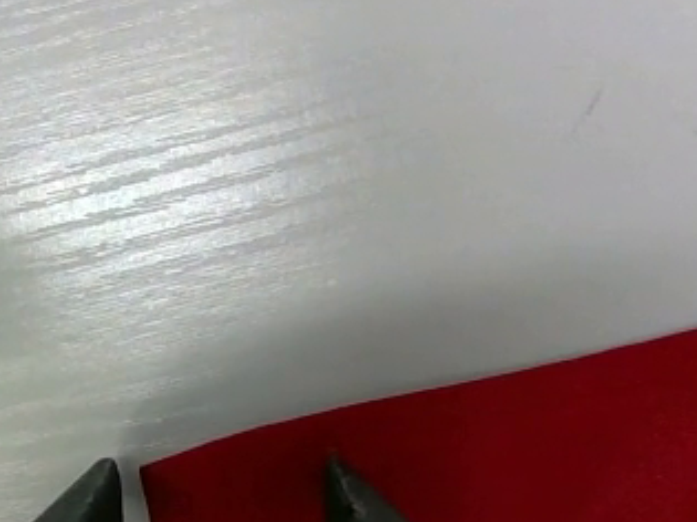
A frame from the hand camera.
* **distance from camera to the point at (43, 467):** 14.5 cm
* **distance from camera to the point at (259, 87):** 15.1 cm
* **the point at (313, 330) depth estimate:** 15.0 cm
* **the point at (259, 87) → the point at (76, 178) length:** 3.5 cm
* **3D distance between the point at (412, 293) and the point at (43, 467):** 7.2 cm
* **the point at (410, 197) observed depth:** 15.3 cm
